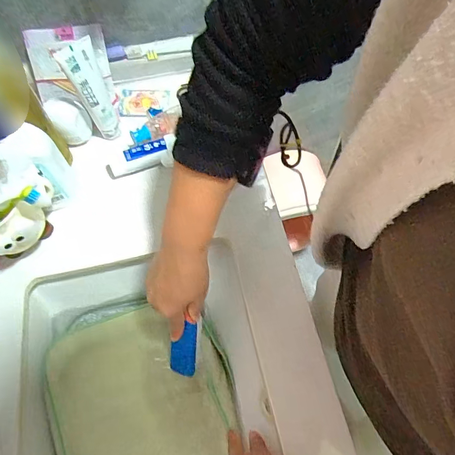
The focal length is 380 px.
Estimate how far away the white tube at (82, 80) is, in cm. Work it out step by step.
Endpoints: (72, 41), (108, 139)
Real size ≈ 15.7 cm
Apparent size = sqrt((108 - 72)^2 + (139 - 41)^2) = 104 px
Depth = focal length * real size / apparent size = 380 * 15.7 / 104 = 57.4 cm
